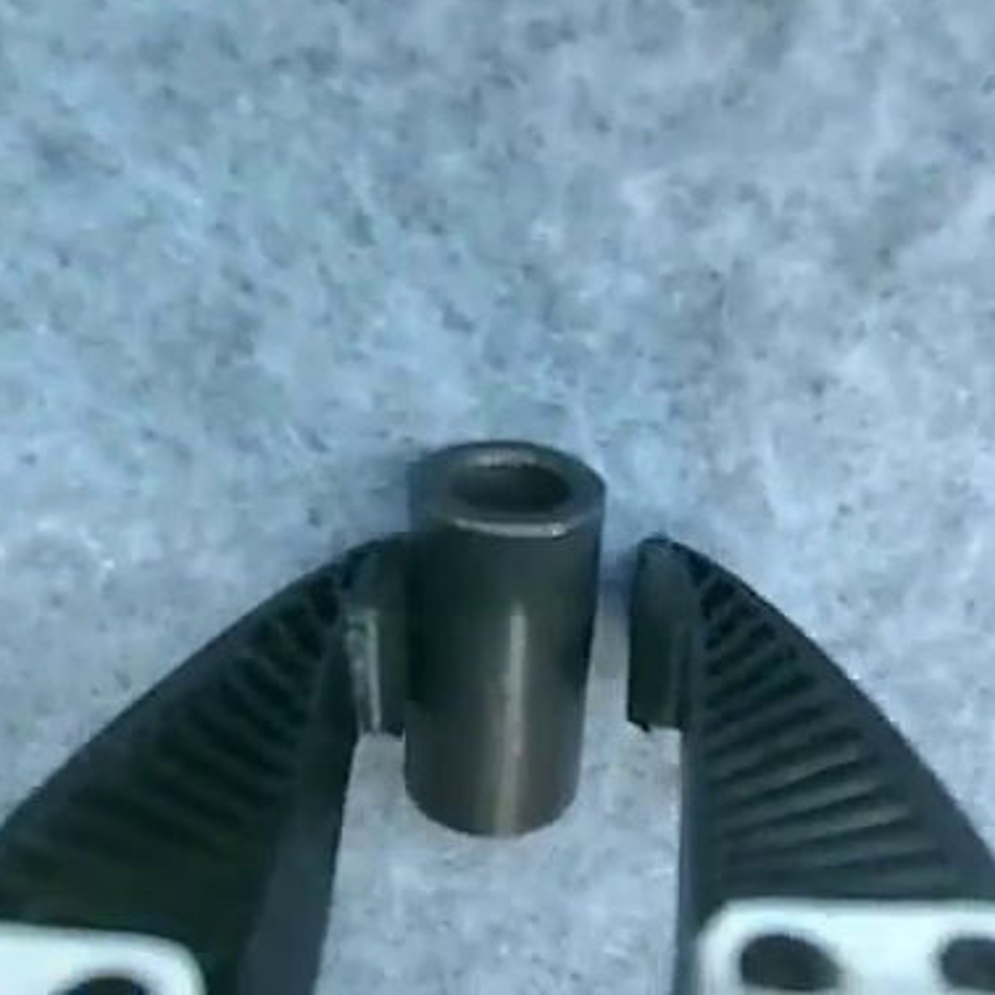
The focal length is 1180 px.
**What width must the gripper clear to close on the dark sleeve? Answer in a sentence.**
I'd say 0.022 meters.

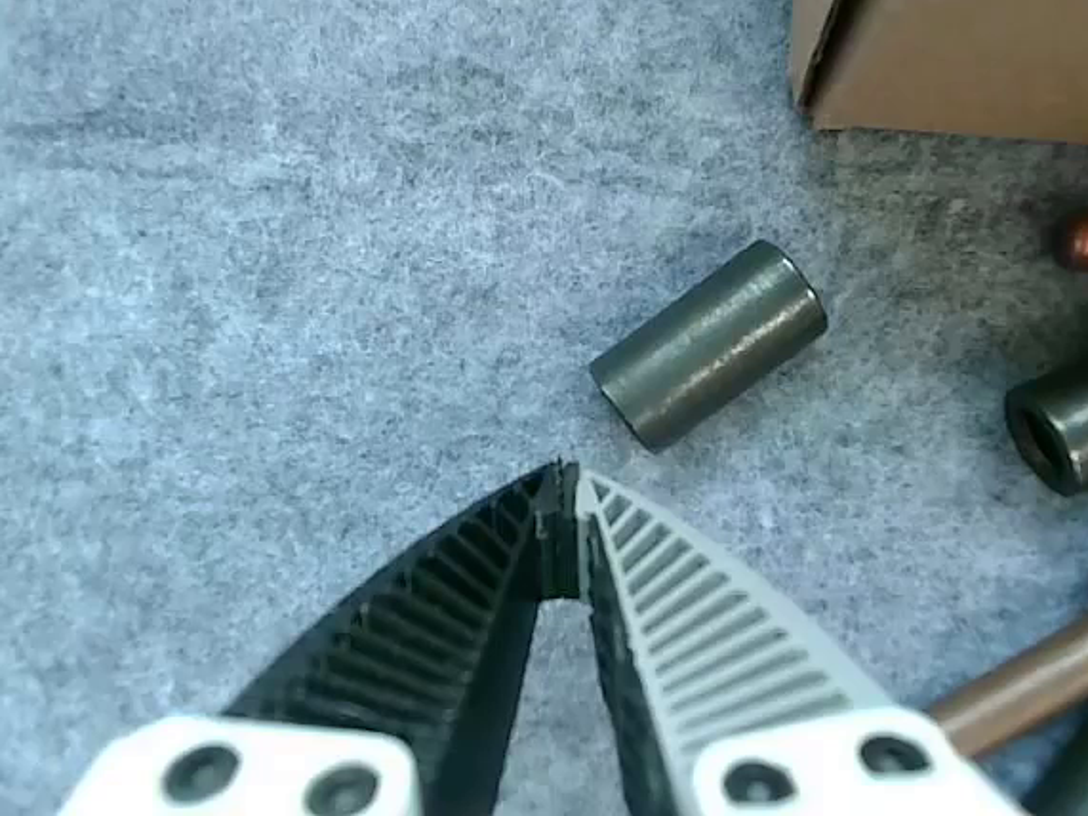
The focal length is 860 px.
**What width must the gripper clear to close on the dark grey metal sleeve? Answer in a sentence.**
I'd say 0.017 meters.

